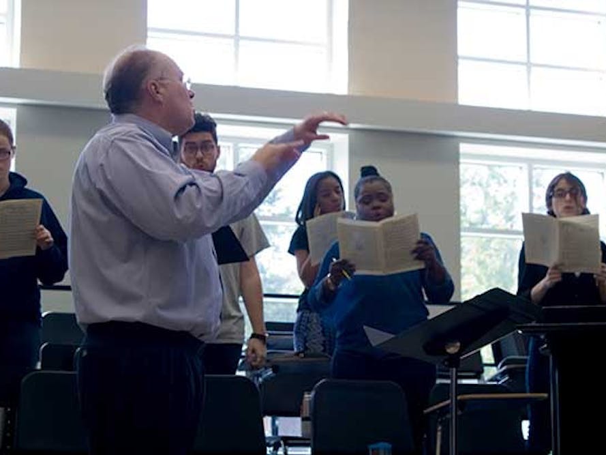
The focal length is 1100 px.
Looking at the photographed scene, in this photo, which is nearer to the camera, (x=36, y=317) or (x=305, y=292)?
(x=36, y=317)

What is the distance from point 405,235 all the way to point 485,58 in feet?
19.6

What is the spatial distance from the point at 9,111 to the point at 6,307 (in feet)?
14.9

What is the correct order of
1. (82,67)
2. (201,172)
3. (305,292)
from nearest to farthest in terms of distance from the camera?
(201,172) → (305,292) → (82,67)

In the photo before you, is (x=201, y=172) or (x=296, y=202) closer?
(x=201, y=172)

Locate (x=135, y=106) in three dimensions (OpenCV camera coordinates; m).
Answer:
(-0.38, -0.27, 2.48)

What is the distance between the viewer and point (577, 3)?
32.7 feet

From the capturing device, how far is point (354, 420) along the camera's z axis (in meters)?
4.05

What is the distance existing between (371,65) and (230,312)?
524 cm

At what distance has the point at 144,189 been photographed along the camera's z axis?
89.6 inches

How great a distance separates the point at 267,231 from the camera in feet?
29.2

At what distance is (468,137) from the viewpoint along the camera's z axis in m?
9.13

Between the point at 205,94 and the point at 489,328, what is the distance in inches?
220

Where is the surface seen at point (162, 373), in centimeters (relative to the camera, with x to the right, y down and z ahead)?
(-29, 31, 231)

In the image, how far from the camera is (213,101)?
8.36m

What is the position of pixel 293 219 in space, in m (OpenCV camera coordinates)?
(-0.08, -0.07, 8.99)

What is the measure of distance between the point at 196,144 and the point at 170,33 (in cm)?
508

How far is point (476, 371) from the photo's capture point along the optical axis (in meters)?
5.75

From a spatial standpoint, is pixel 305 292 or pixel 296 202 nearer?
pixel 305 292

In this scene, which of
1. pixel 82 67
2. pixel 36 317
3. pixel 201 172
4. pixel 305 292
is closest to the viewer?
pixel 201 172

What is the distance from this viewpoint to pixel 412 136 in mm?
8968

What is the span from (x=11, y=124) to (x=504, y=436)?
5.13 meters

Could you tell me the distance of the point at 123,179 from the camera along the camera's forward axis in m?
2.30
